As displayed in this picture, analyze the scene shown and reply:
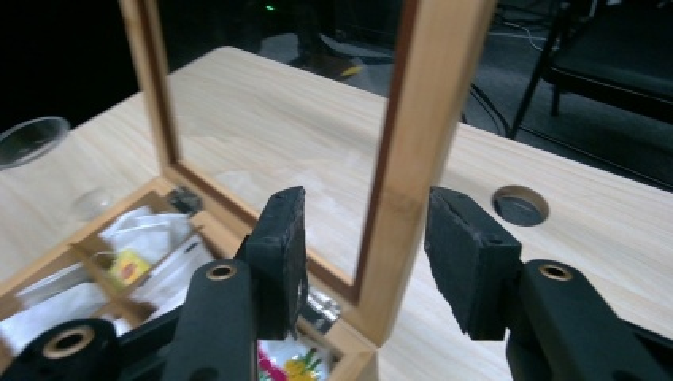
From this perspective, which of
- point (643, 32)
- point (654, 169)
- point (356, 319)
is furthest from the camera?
point (654, 169)

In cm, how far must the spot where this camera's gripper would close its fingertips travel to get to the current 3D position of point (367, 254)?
5.5

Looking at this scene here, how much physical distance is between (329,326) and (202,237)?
11.6 centimetres

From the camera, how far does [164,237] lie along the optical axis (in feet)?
0.84

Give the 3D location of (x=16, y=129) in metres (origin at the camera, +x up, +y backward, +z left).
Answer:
(0.058, -0.328, 0.305)

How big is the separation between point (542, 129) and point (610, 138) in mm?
216

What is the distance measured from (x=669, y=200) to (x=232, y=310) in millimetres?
408

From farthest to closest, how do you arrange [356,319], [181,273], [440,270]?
[181,273] > [356,319] > [440,270]

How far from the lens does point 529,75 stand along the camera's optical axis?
1.54 metres

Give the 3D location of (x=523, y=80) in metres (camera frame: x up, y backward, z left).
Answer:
(0.488, -1.520, -0.829)

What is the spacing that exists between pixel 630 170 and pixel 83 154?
56.11 inches

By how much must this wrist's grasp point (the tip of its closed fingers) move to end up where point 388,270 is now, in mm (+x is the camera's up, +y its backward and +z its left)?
(-30, -43, -15)

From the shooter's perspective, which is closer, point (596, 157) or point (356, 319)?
point (356, 319)

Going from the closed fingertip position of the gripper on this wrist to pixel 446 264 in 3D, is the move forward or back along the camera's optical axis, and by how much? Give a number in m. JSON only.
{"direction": "back", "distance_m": 0.028}

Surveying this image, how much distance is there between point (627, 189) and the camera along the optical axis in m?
0.32

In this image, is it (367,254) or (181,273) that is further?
(181,273)

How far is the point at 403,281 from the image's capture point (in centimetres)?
15.8

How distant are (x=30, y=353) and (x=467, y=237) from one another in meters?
0.08

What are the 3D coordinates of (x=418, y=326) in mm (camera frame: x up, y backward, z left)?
(-103, -260, -62)

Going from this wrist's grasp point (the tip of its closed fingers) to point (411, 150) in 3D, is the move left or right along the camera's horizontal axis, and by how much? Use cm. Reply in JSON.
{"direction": "right", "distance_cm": 1.8}

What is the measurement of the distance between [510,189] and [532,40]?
1.78 m

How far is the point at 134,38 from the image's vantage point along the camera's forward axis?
0.746 feet

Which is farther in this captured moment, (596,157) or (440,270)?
(596,157)

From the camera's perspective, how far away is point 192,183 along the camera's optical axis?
26.1 cm

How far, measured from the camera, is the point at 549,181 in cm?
33.9

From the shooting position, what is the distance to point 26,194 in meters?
0.41

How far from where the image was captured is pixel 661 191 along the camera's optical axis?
12.51 inches
